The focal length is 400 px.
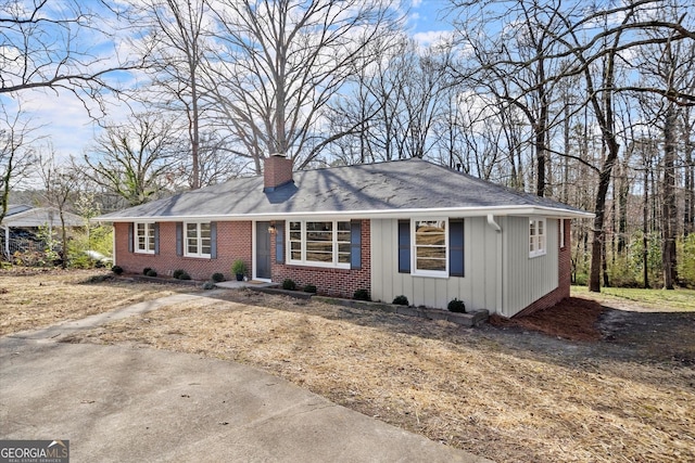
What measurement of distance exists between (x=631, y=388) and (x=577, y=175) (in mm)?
20077

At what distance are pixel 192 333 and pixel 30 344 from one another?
239 cm

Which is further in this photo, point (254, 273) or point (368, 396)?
point (254, 273)

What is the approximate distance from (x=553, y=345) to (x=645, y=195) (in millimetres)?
19198

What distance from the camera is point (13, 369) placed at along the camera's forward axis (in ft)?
17.0

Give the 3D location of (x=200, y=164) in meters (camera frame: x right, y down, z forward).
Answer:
(-10.28, -4.70, 27.97)

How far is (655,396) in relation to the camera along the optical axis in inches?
180

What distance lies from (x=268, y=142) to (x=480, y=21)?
16489 mm

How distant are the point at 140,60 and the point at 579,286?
20917 millimetres

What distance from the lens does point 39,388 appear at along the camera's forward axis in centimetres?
450

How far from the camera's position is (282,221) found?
38.3 ft

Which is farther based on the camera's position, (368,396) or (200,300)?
(200,300)

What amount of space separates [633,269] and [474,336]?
1902 centimetres

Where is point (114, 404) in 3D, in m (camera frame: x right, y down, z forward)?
(-2.39, 1.78, 4.11)

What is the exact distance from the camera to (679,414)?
409cm

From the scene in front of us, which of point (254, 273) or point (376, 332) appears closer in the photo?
point (376, 332)

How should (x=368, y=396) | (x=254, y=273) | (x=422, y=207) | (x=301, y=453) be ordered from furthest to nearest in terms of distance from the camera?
(x=254, y=273) > (x=422, y=207) > (x=368, y=396) > (x=301, y=453)

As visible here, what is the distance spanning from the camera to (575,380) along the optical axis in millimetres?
5062

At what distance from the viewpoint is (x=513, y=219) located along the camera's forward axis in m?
8.55

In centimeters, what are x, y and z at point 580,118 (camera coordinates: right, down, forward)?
(1338, -649, 2300)

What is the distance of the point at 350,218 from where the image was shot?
10086 mm

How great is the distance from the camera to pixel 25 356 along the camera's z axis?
18.8 feet

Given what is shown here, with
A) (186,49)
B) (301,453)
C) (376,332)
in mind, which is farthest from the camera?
(186,49)
